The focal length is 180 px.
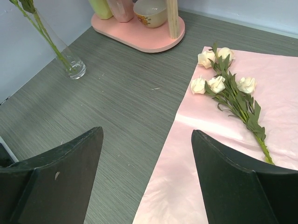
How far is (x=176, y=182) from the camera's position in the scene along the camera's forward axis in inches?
14.47

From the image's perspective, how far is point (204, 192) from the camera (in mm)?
115

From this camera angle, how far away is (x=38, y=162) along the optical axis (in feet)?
0.254

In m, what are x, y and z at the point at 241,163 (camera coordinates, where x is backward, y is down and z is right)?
(-0.079, 0.022, 0.040)

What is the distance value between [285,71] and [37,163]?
53.9cm

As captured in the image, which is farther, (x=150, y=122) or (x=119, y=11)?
(x=119, y=11)

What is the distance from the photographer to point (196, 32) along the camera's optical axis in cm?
57.6

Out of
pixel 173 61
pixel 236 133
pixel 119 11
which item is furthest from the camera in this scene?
pixel 119 11

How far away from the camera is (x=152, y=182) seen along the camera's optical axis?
1.242ft

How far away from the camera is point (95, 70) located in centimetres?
59.1

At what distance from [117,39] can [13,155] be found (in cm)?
46.7

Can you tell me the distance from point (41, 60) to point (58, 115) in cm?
31.8

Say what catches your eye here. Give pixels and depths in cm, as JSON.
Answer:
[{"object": "bowl", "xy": [149, 11], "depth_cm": 53.7}, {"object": "vase", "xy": [74, 67], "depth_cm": 57.3}]

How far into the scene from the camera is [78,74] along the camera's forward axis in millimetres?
585

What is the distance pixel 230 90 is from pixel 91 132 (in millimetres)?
373

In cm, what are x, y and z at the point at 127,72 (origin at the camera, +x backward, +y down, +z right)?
(-55.4, -11.7, -6.8)

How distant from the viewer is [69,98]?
0.552 metres

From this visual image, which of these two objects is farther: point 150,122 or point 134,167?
point 150,122
